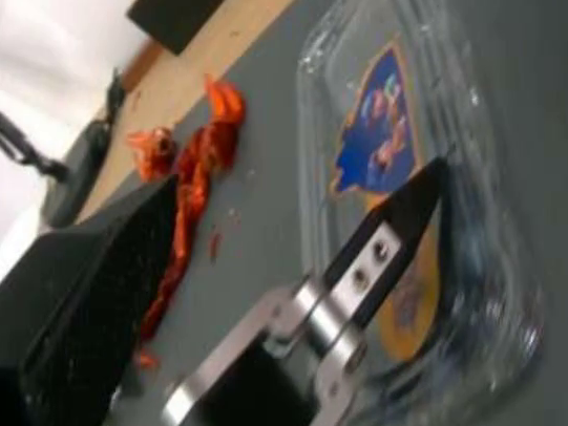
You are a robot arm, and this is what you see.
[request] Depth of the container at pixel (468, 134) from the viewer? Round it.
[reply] ~25 centimeters.
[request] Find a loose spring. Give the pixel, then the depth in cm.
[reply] I can't spot any loose spring.
